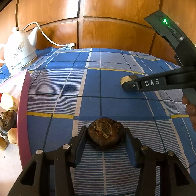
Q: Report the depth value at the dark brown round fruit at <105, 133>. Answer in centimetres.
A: approximately 9.8 cm
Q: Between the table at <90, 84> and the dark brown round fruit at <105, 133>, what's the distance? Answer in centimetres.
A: approximately 12.3 cm
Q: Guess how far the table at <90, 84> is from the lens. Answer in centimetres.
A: approximately 19.7 cm
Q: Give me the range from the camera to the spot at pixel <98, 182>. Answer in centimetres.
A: approximately 7.1 cm
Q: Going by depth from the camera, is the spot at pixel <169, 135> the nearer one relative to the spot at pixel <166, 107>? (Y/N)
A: Y
